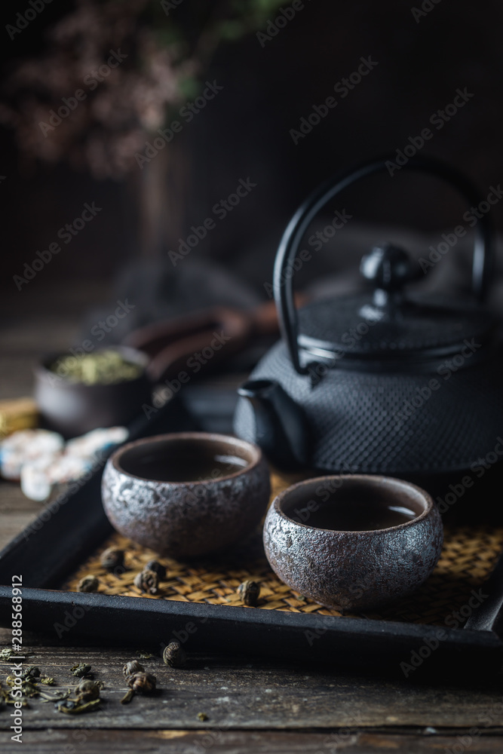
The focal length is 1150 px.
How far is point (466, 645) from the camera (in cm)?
43.9
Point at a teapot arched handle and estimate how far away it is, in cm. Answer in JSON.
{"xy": [329, 194], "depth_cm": 54.1}
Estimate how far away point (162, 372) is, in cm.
74.2
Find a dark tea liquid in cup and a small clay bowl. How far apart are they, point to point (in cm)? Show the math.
Dark tea liquid in cup: pixel (353, 513), depth ≈ 48.8 cm
Small clay bowl: pixel (353, 551), depth ≈ 44.9 cm
Gap across the image ≈ 1.1 cm
Depth gap = 48.8 - 44.9 = 3.9 cm
Total distance = sqrt(gap across the image^2 + depth gap^2) = sqrt(1.1^2 + 3.9^2) = 4.1 cm
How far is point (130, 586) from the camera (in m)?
0.497
